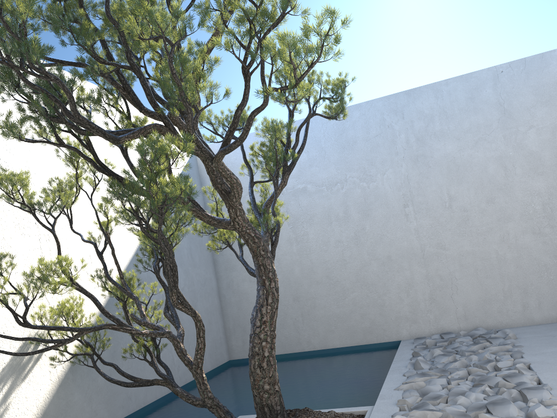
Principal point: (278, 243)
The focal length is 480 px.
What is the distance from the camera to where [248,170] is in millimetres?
3371

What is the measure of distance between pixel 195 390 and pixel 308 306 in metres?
1.66

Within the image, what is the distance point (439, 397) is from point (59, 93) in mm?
2741

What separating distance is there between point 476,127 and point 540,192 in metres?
0.96

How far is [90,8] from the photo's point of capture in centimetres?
278

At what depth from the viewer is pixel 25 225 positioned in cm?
345

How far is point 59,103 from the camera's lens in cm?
218

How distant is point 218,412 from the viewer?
9.43ft

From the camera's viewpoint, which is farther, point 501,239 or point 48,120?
point 501,239

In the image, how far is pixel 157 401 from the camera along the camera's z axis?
4.52 meters

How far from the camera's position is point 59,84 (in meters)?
2.02

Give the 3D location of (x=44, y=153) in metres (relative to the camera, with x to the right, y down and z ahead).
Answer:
(-1.82, -0.71, 3.74)

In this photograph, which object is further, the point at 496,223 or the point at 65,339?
the point at 496,223

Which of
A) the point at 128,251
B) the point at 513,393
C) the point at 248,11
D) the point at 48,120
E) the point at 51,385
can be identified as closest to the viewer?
the point at 248,11

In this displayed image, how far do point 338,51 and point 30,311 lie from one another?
2.79 m

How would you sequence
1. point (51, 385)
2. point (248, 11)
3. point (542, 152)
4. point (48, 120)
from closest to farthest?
point (248, 11) → point (48, 120) → point (51, 385) → point (542, 152)

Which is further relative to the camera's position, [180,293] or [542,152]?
[542,152]

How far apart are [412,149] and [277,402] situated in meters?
3.61

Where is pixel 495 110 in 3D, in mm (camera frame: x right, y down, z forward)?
(2300, -1418, 5106)

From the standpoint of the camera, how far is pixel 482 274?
16.9 ft

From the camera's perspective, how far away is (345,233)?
18.4 ft

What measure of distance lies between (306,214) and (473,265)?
1.95 metres

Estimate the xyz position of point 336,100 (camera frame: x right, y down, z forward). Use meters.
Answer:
(0.41, -1.02, 3.42)
